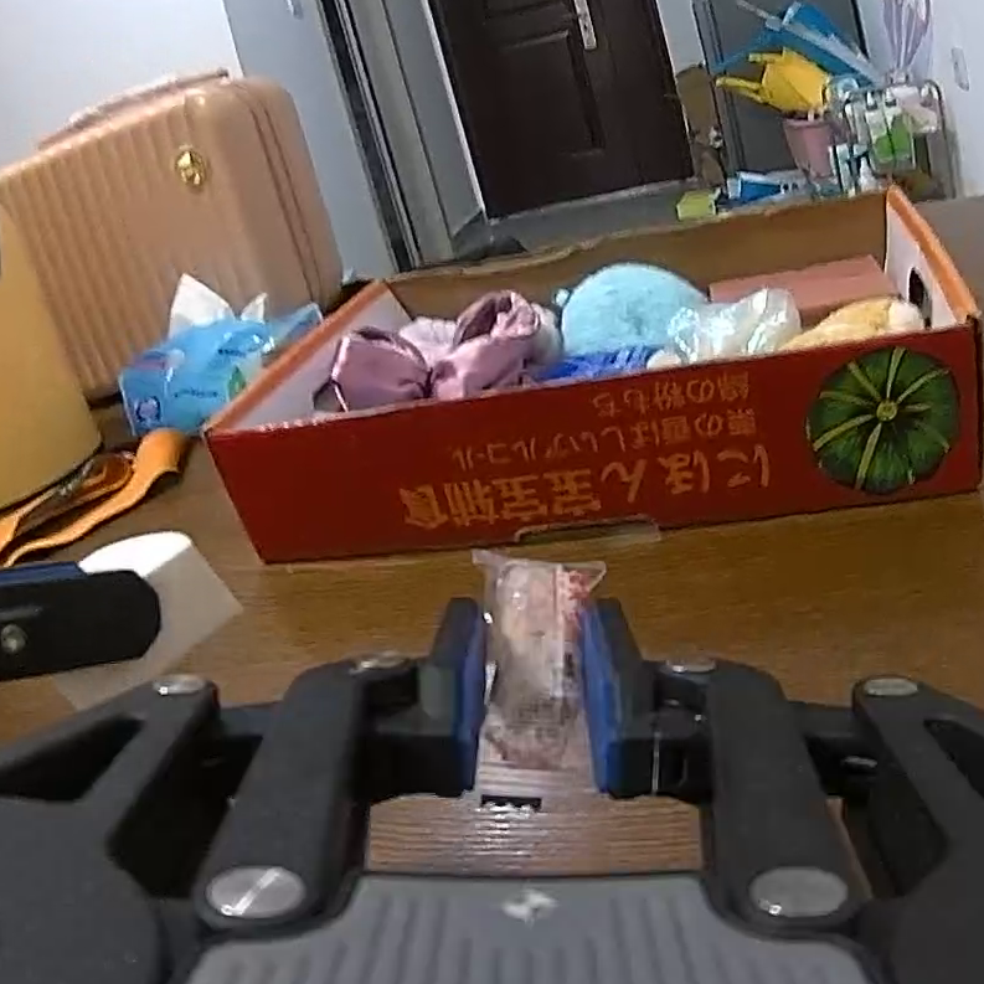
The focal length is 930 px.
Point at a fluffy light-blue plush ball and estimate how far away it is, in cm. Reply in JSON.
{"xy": [623, 307], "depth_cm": 50.8}
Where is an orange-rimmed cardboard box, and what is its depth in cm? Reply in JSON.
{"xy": [856, 424], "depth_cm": 32.3}
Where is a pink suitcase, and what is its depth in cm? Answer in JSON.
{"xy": [174, 178], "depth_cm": 67.1}
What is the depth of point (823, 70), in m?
2.519
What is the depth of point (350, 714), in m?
0.085
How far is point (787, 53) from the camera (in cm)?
259.7
